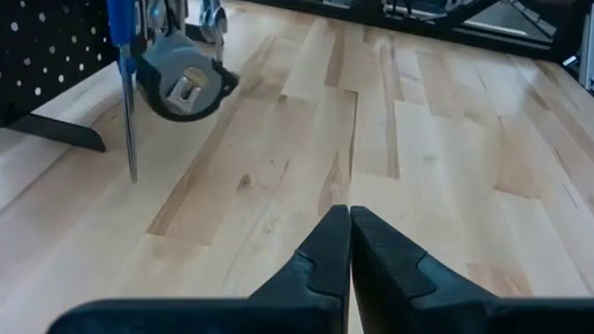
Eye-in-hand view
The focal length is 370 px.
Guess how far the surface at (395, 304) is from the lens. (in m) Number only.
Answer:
0.064
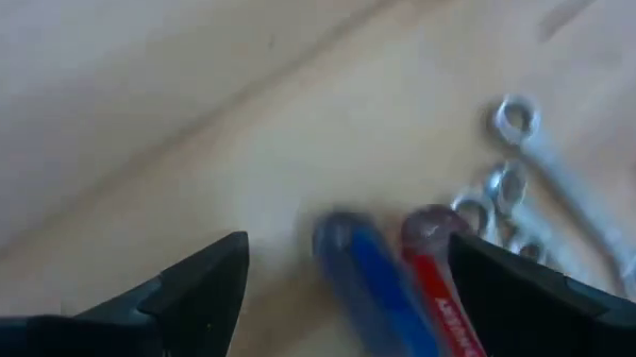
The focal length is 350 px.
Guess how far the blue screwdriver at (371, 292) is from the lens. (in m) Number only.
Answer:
0.111
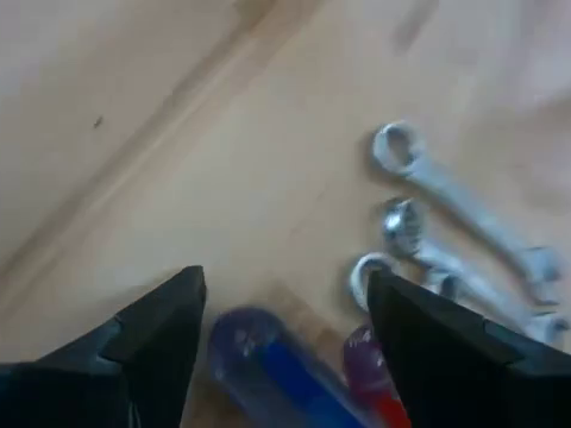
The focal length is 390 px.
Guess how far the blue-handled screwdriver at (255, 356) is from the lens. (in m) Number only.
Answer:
0.098
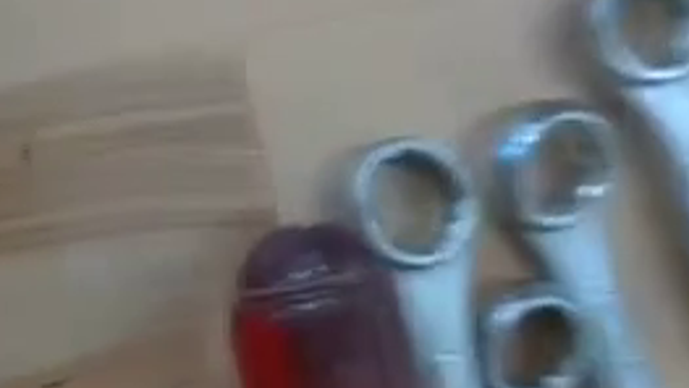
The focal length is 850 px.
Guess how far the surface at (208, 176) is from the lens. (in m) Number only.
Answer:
0.140
